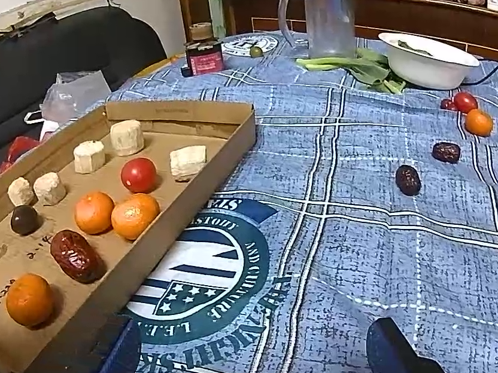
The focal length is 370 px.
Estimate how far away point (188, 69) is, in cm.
54.4
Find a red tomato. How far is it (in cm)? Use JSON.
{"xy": [139, 176], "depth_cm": 29.2}
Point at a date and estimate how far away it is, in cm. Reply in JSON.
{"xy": [70, 248], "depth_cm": 22.4}
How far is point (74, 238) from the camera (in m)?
0.234
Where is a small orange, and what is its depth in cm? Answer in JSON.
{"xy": [30, 302], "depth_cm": 19.2}
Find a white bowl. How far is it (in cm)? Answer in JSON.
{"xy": [429, 63], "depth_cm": 40.3}
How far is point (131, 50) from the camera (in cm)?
125.2
